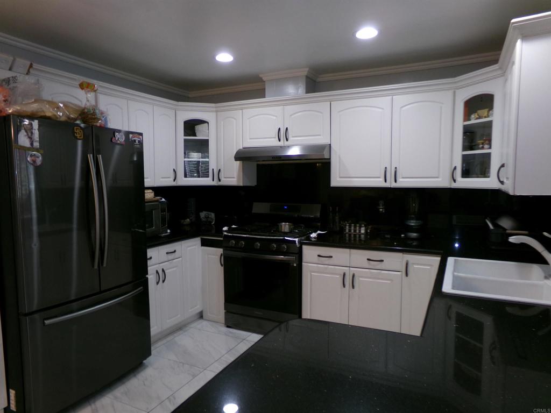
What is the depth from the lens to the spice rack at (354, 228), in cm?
366.2
